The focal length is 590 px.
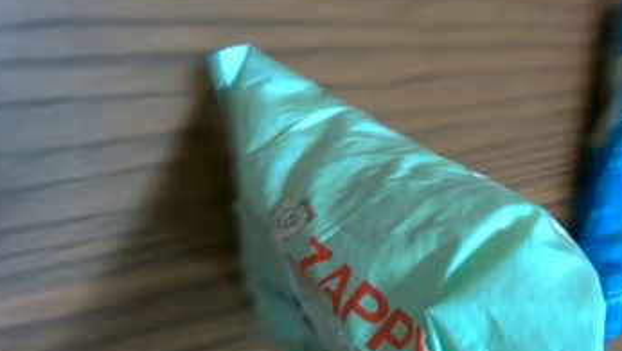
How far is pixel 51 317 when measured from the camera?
0.451 feet

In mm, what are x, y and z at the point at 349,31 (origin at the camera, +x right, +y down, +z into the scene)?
(13, -46, 190)

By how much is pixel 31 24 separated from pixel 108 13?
1.7 cm

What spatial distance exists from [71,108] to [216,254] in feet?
0.168

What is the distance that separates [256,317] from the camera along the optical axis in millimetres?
170

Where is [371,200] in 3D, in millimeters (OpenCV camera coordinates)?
(11, 5, 103)

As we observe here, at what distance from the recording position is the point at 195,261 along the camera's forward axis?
0.158m

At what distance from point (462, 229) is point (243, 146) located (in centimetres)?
5.8

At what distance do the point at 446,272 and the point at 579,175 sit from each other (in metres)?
0.232

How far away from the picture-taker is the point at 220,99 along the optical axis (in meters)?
0.160

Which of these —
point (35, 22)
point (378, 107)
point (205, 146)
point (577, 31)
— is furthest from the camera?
point (577, 31)

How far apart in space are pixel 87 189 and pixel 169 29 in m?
0.045

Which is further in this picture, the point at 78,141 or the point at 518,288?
the point at 78,141

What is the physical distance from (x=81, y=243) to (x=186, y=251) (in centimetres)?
2.6

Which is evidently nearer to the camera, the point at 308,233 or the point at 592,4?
the point at 308,233

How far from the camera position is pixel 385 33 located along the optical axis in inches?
7.86

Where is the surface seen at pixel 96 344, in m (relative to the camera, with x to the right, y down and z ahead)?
(-0.050, 0.040, 0.143)

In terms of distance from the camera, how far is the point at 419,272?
89 mm

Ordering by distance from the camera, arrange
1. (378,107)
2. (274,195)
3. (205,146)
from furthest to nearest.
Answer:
(378,107) → (205,146) → (274,195)

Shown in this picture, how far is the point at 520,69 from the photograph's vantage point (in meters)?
0.249

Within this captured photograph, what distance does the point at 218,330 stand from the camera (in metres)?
0.163

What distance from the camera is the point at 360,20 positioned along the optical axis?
19.3cm

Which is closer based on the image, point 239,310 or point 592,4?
point 239,310
